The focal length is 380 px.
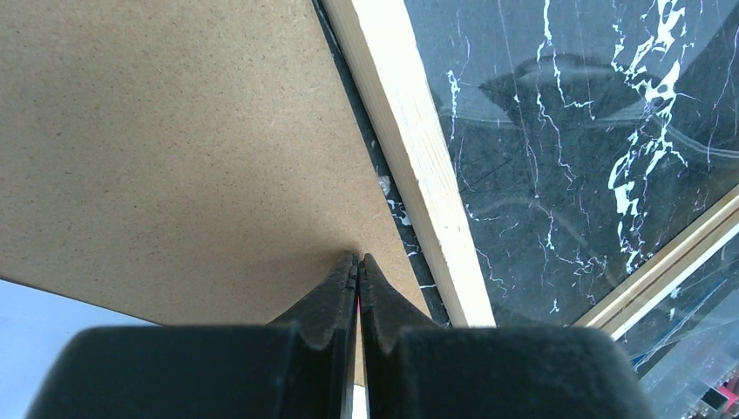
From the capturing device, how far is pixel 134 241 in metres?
0.110

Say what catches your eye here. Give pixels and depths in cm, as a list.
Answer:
- board (174, 131): 10.2 cm
- rail (418, 157): 13.4 cm

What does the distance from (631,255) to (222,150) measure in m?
0.301

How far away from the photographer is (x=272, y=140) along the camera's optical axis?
0.116 meters

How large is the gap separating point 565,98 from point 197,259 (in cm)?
17.0

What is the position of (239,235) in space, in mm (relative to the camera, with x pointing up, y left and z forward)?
(-7, 41, 124)

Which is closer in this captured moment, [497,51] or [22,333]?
[22,333]

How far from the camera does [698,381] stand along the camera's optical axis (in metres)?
0.602

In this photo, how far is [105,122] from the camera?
9.4 cm

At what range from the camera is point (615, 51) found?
0.575 ft

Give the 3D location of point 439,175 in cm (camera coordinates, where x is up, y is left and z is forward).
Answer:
(1.4, -2.9, 14.2)

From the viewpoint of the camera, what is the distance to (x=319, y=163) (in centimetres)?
12.6

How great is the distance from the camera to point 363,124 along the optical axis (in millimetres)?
130

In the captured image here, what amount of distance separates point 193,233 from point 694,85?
0.923ft

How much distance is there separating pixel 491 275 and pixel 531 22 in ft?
0.410

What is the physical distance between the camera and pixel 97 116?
0.304 feet

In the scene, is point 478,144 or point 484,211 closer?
point 478,144
